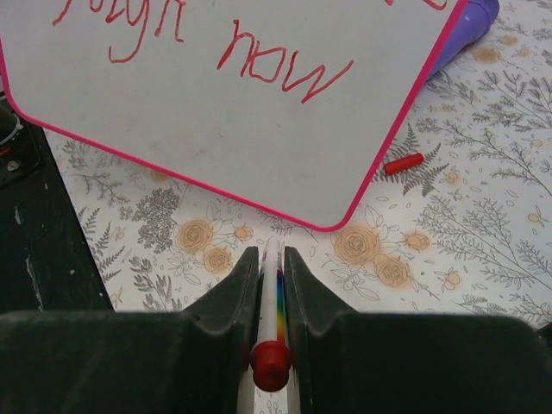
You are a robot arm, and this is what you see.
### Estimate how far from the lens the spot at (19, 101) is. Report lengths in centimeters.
31.4

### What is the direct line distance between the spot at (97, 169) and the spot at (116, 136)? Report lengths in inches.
6.3

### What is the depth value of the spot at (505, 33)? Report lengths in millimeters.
424

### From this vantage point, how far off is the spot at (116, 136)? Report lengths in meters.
0.311

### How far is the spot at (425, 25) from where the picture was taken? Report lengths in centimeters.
21.9

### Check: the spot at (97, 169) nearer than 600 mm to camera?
Yes.

